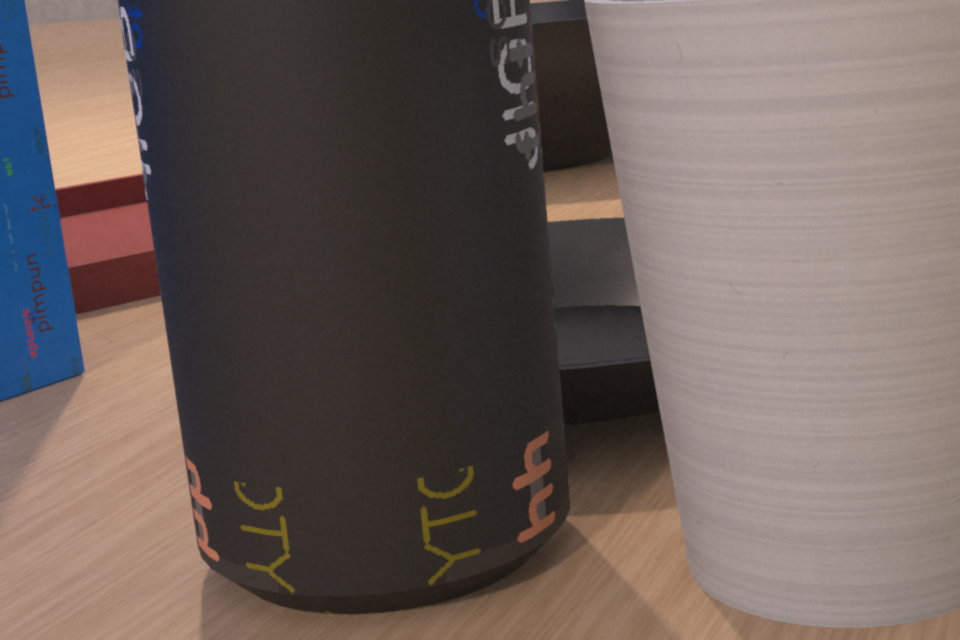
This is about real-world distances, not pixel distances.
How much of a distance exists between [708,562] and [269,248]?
0.273 feet

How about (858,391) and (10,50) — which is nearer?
(858,391)

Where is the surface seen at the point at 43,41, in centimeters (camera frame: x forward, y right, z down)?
(263.1, -77.3, -49.3)

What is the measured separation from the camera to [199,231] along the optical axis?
224mm

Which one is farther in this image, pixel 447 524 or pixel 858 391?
pixel 447 524

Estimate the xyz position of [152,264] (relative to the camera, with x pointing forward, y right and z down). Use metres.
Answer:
(0.483, -0.106, -0.018)

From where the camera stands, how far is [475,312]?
22.7 centimetres

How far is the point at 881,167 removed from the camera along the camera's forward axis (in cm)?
19.4

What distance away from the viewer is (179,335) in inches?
9.30

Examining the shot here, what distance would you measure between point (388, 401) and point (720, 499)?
0.052 m

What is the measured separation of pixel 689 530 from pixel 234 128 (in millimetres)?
94

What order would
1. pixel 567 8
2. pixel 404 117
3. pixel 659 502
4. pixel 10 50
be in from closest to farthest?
pixel 404 117 → pixel 659 502 → pixel 10 50 → pixel 567 8

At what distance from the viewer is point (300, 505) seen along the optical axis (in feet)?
0.751

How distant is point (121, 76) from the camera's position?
1.545 meters

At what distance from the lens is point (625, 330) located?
1.236 feet

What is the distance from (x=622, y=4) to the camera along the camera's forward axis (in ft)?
0.672

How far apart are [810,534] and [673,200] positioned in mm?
53

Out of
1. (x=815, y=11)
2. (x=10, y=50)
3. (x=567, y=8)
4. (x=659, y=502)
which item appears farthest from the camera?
(x=567, y=8)

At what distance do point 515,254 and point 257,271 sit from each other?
40mm

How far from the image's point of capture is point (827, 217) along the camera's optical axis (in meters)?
0.197

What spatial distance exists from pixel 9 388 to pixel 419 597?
0.184 metres

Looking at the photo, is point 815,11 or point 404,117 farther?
point 404,117

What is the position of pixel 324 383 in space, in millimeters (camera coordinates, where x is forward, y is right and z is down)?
(223, -23, 10)
